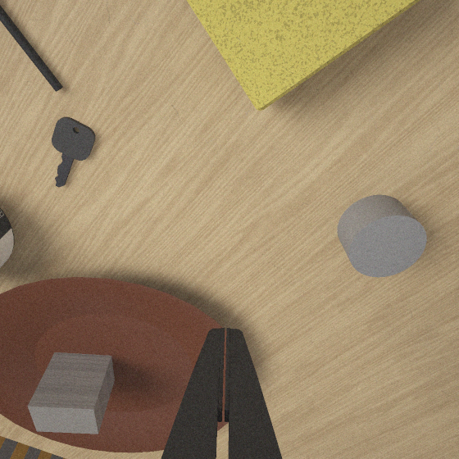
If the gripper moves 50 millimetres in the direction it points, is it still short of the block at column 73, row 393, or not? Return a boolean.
true

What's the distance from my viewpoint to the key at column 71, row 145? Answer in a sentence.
The key at column 71, row 145 has a depth from the camera of 218 millimetres.

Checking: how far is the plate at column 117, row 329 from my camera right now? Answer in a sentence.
Relative to the camera, the plate at column 117, row 329 sits at a depth of 307 millimetres.

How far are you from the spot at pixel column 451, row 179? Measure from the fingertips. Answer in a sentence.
The distance from the fingertips to the spot at pixel column 451, row 179 is 202 millimetres.

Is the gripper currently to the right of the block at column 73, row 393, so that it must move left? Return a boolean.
true

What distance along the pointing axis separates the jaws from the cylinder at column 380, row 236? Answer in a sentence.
In the gripper's forward direction, the gap from the tips to the cylinder at column 380, row 236 measures 101 millimetres.

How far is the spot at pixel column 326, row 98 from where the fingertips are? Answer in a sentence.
The distance from the fingertips to the spot at pixel column 326, row 98 is 154 millimetres.

